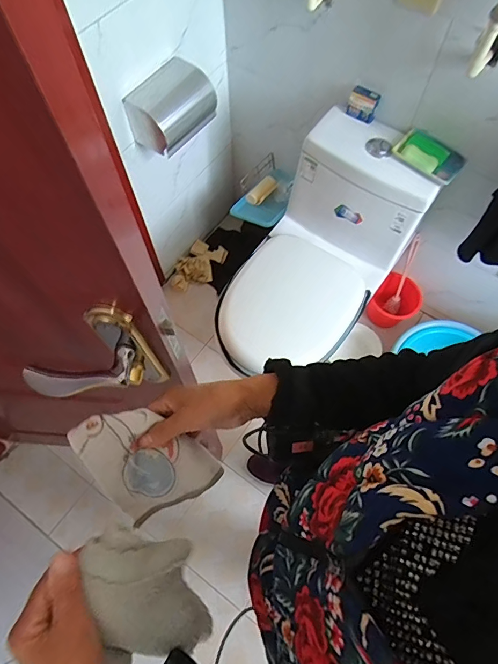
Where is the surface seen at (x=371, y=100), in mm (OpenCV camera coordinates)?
(298, -566, 1024)

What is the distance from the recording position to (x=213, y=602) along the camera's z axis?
44.83 inches

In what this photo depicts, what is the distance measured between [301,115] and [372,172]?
0.371 meters

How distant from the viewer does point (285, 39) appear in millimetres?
1084

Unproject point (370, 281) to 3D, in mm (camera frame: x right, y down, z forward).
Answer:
(344, -144, 1188)

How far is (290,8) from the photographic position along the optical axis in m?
1.011

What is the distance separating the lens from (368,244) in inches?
45.23

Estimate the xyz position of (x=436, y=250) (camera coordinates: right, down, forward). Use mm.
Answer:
(560, -243, 1251)

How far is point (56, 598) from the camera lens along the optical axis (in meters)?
0.317

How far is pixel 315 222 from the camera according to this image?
3.920ft

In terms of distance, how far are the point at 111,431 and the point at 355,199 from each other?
883 millimetres

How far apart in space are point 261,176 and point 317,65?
0.369 metres

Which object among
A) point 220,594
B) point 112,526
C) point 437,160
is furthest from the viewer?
point 220,594

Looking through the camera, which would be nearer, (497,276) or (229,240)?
(497,276)

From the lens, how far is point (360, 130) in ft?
3.430

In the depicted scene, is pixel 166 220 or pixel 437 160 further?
pixel 166 220

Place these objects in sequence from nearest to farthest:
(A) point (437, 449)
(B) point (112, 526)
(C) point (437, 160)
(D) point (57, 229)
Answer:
1. (A) point (437, 449)
2. (D) point (57, 229)
3. (B) point (112, 526)
4. (C) point (437, 160)

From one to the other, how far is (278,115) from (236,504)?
118.0cm

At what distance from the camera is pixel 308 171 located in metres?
1.103

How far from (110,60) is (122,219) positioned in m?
0.828

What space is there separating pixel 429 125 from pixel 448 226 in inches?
10.73

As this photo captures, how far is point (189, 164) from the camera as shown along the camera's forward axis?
4.575ft

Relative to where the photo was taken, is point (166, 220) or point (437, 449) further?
point (166, 220)
